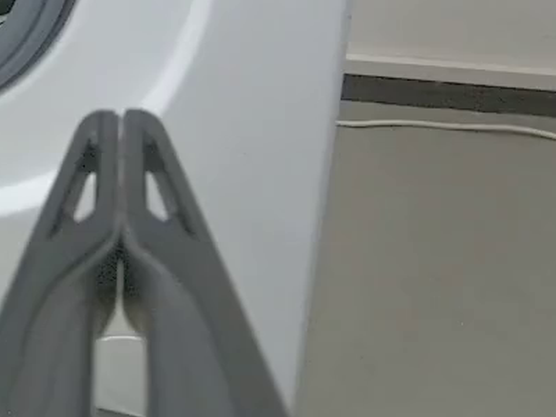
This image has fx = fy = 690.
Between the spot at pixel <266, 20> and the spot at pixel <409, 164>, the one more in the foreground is the spot at pixel <266, 20>.
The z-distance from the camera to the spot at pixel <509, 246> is 32.4 inches.
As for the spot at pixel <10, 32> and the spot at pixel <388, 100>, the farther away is the spot at pixel <388, 100>.
